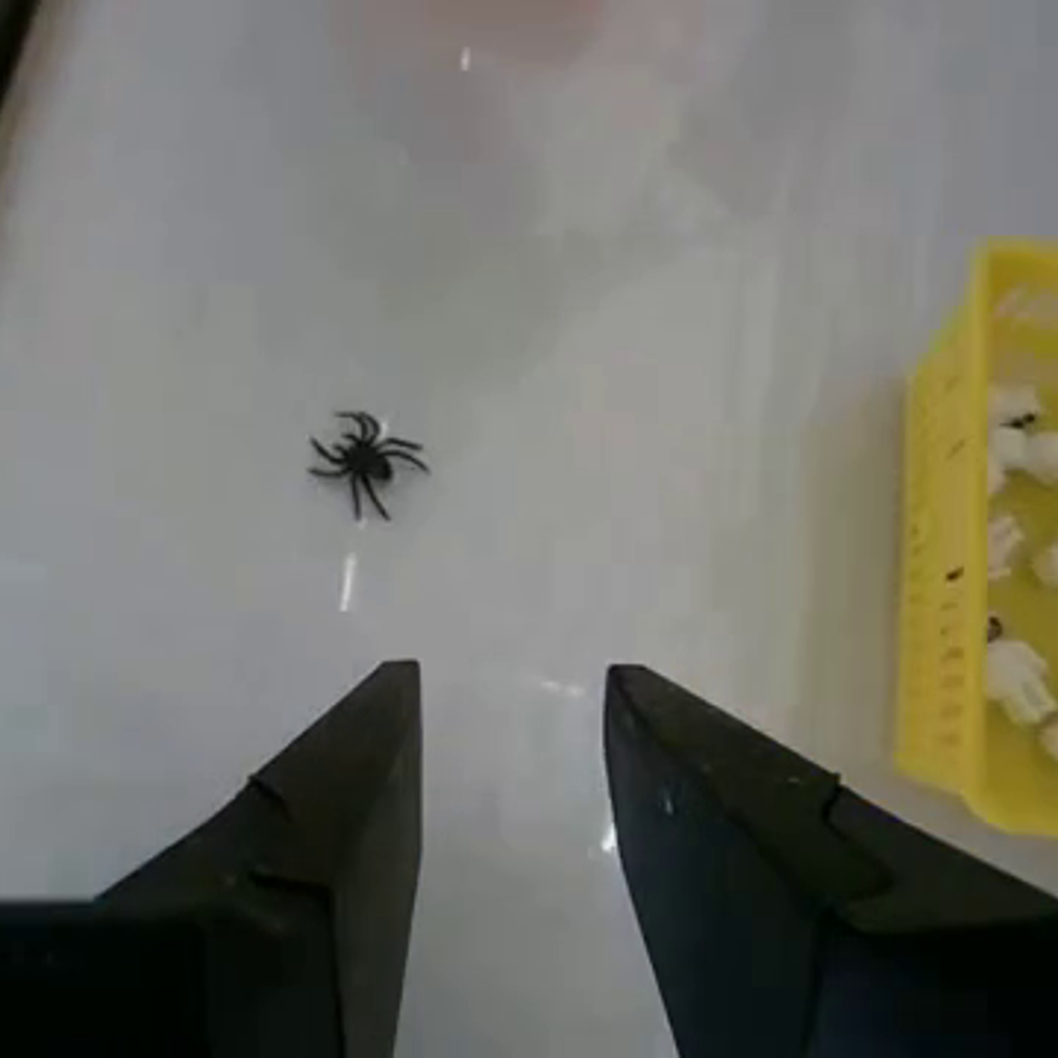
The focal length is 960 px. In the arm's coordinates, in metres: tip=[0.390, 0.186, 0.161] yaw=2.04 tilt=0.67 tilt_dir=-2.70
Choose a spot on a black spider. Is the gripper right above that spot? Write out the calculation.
Black spider: pixel (368, 462)
Where the gripper would land: (461, 791)
Error right in the image: about -0.026 m
Error up in the image: about 0.094 m
Image right, in the arm's axes = (cos(yaw), sin(yaw)) = (cos(2.04), sin(2.04)) = (-0.452, 0.892)
Image up, in the arm's axes = (-sin(yaw), cos(yaw)) = (-0.892, -0.452)
Move = error right * image right + error up * image up = -0.026 * (-0.452, 0.892) + 0.094 * (-0.892, -0.452) = (-0.072, -0.066) m
New position = tip + move = (0.390, 0.186) + (-0.072, -0.066) = (0.318, 0.120) m
Distance to move = sqrt((-0.072)^2 + (-0.066)^2) = 0.098 m
Lined up (within 0.02 m)? 0.098 >= 0.02, so no
